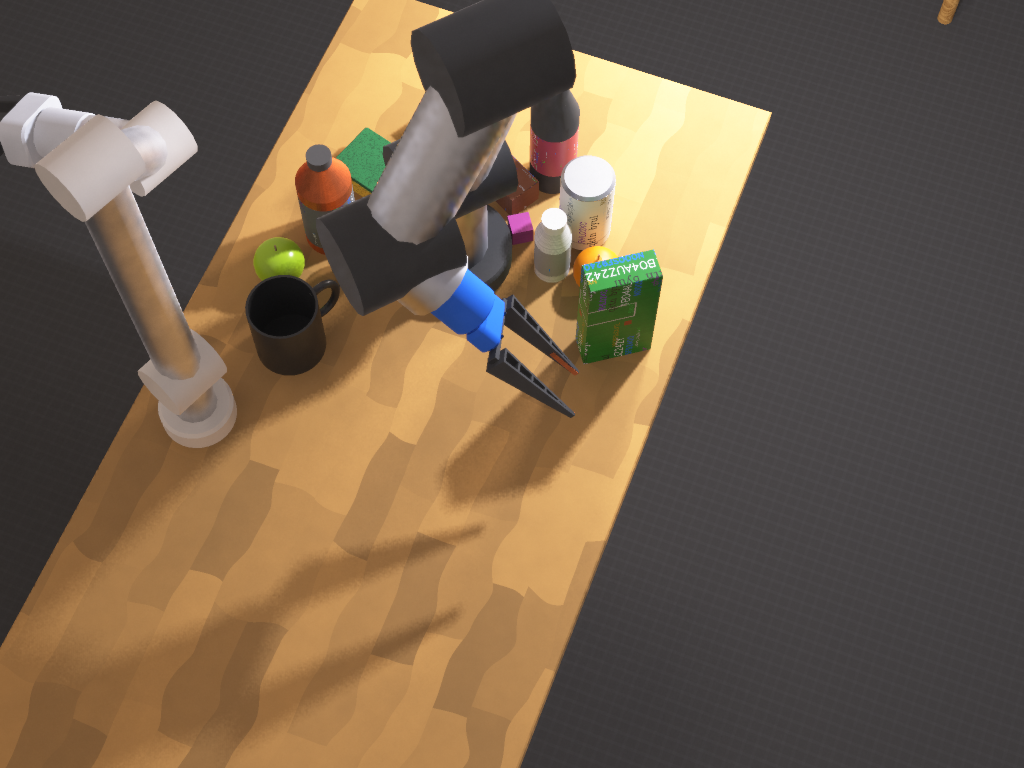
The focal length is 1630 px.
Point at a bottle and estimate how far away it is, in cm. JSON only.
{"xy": [553, 139], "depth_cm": 197.2}
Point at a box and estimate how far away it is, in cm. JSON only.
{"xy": [618, 306], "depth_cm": 186.0}
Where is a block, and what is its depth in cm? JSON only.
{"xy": [520, 228], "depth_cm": 202.7}
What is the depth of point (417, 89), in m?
2.153
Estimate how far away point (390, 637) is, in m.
1.823
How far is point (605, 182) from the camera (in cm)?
194.5
